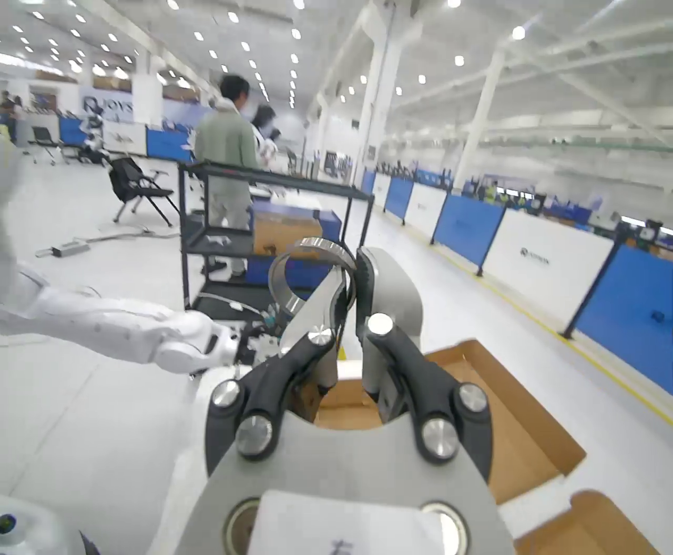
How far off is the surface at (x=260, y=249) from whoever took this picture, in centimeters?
Roughly 113.0 cm
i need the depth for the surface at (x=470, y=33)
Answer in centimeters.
Roughly 355.8 cm
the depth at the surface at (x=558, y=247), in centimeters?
Roughly 272.6 cm
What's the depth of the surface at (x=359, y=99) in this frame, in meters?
Roughly 5.475 m
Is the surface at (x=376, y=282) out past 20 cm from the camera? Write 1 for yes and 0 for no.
0
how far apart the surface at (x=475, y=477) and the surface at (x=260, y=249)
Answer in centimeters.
Roughly 115.5 cm
